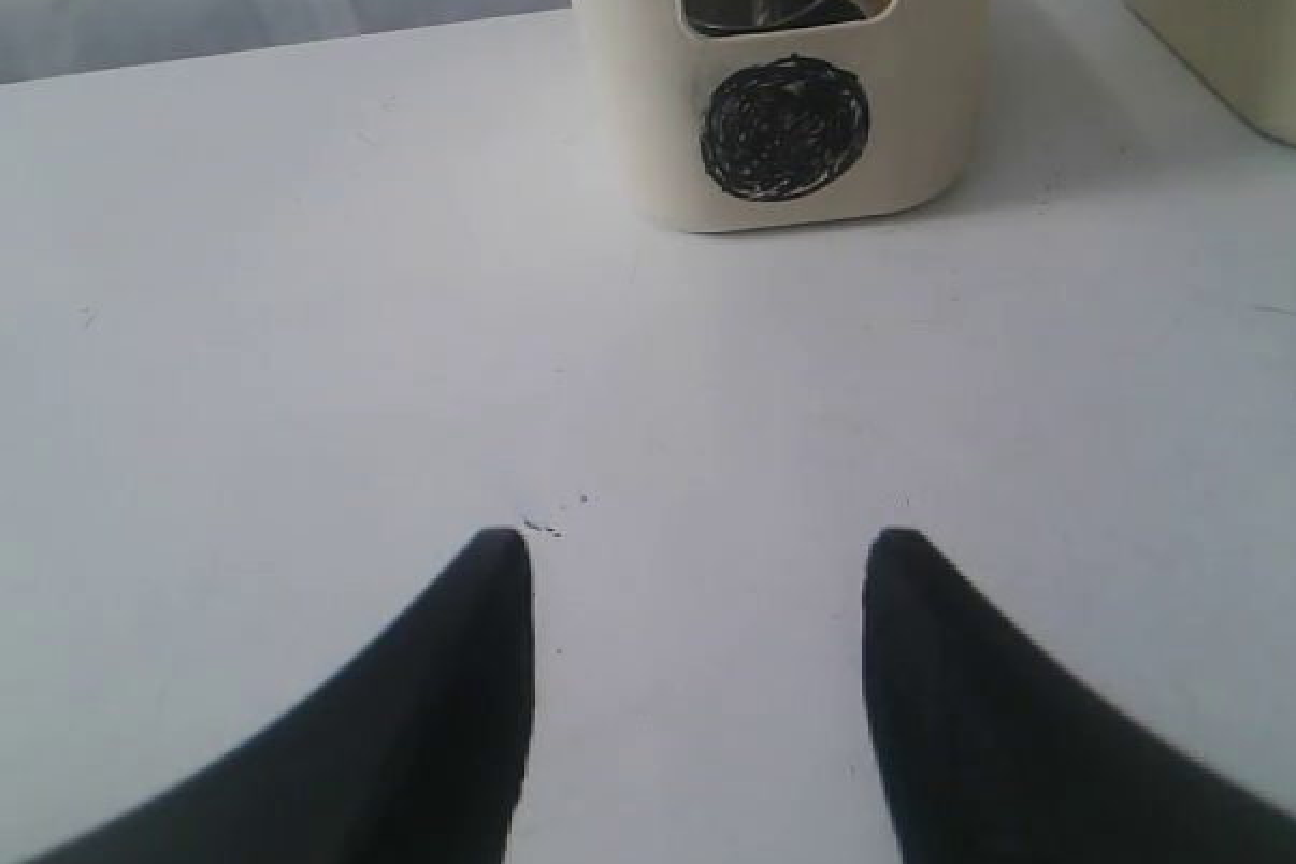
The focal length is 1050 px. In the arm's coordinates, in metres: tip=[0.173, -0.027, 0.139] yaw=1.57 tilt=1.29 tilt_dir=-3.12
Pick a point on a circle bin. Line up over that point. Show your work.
Circle bin: at (772, 48)
Where the gripper would land: below the image
Error right in the image ~ 0.025 m
Error up in the image ~ 0.292 m
Image right, in the arm's axes = (cos(yaw), sin(yaw)) = (cos(1.57), sin(1.57)) = (0.001, 1.000)
Image up, in the arm's axes = (-sin(yaw), cos(yaw)) = (-1.000, 0.001)
Move = error right * image right + error up * image up = 0.025 * (0.001, 1.000) + 0.292 * (-1.000, 0.001) = (-0.292, 0.025) m
New position = tip + move = (0.173, -0.027) + (-0.292, 0.025) = (-0.119, -0.002) m
Distance to move = sqrt((-0.292)**2 + 0.025**2) = 0.293 m
Already lined up (within 0.02 m)? 0.293 >= 0.02, so no
